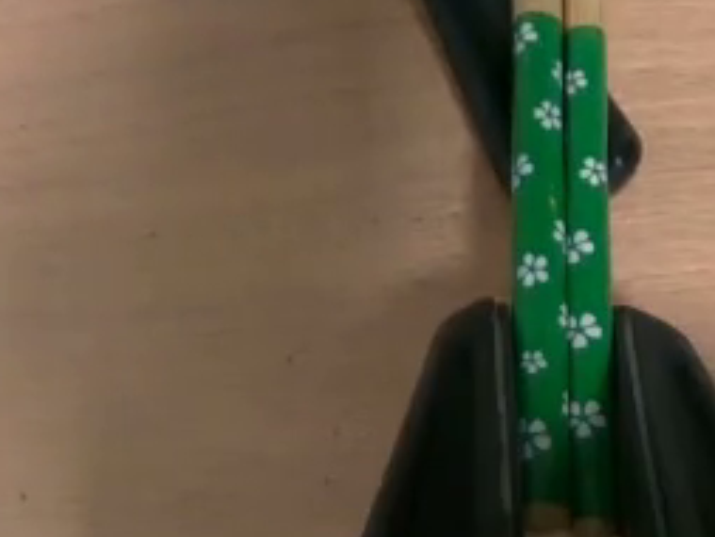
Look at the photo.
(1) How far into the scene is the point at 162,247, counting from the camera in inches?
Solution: Roughly 6.0 inches from the viewpoint.
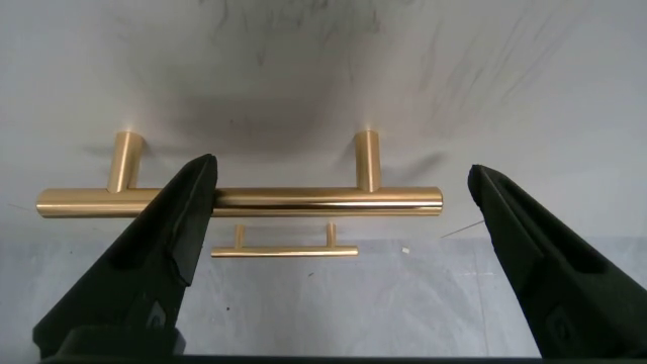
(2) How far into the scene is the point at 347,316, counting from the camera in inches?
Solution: Roughly 20.1 inches from the viewpoint.
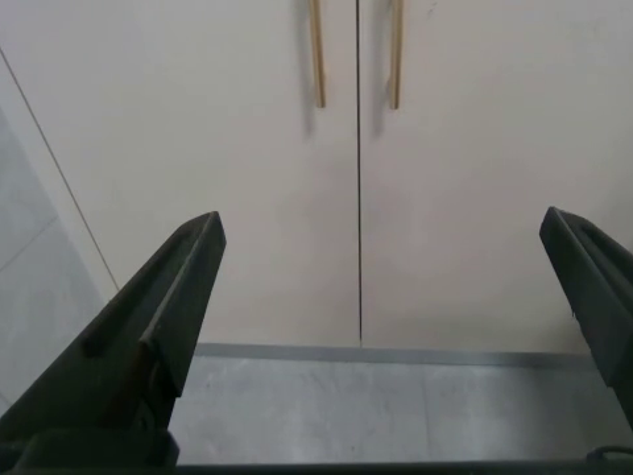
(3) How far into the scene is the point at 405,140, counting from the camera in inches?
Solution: Roughly 19.2 inches from the viewpoint.
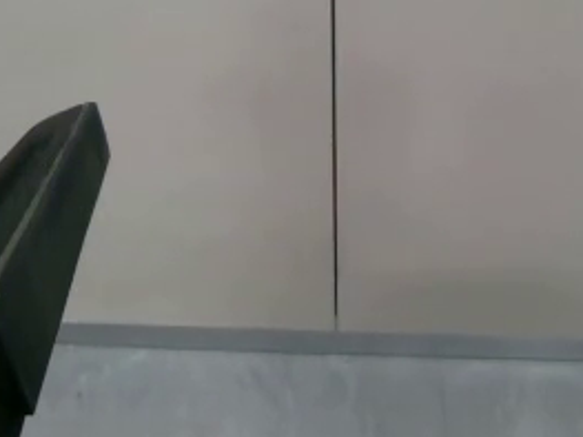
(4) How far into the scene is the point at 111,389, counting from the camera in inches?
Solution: Roughly 32.8 inches from the viewpoint.
